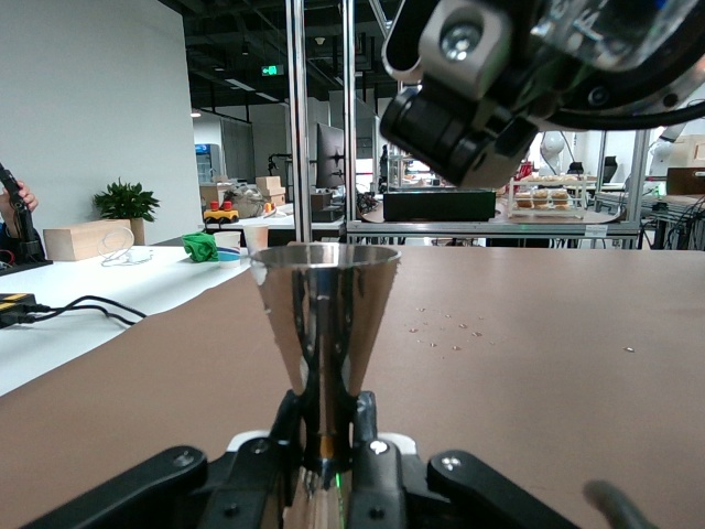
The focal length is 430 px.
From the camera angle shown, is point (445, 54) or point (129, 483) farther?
point (445, 54)

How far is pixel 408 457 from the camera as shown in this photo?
0.405ft

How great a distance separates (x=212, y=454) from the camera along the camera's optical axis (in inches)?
13.46

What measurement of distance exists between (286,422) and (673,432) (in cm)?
37.6

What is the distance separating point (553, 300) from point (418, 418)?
1.456ft

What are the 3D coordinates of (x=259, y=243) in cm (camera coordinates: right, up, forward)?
(-27.2, 7.4, 120.6)

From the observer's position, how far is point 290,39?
117.0 cm

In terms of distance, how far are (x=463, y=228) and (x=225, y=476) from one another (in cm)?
177.6

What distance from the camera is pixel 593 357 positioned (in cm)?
50.3

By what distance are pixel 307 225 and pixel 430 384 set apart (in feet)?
2.994

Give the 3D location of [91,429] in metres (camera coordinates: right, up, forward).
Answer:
(-0.236, -0.143, 0.379)

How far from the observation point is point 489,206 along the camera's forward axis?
185.2 cm

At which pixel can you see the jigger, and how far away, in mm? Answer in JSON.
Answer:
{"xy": [325, 320], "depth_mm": 115}

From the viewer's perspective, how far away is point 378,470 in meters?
0.106

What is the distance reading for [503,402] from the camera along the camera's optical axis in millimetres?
411

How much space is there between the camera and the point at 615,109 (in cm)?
18.1

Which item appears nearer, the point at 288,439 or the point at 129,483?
the point at 129,483

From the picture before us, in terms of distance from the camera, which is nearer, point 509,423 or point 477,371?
point 509,423
